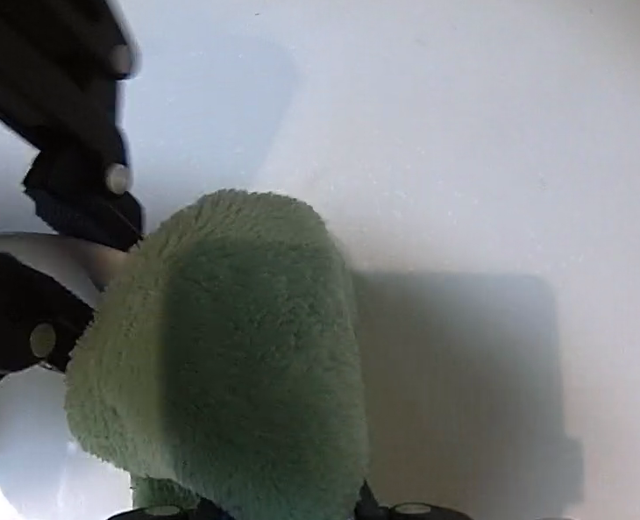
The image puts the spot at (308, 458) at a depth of 10.2 cm.
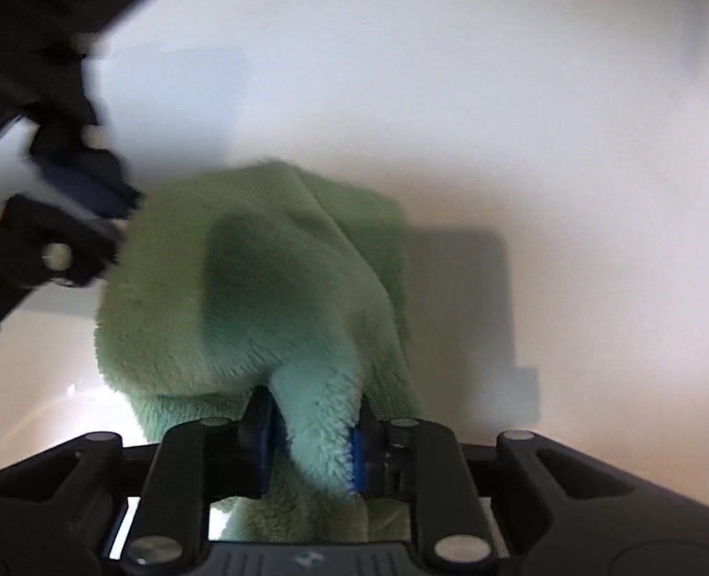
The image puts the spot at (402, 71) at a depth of 24.4 cm.
